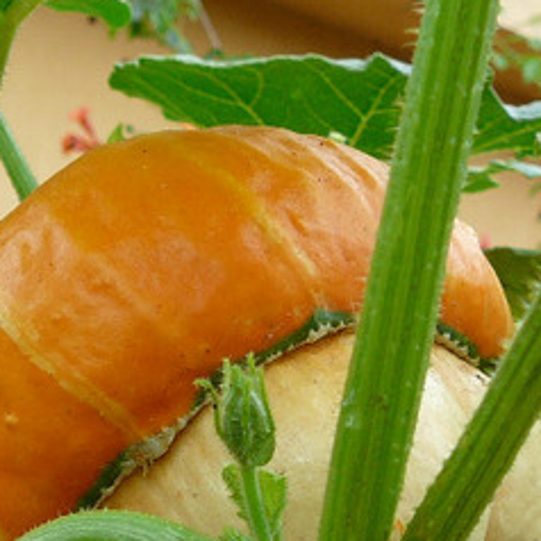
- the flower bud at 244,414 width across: 1.4 centimetres
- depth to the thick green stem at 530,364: 49.1 centimetres
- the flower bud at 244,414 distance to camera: 52.5 centimetres
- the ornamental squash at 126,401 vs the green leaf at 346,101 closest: the ornamental squash
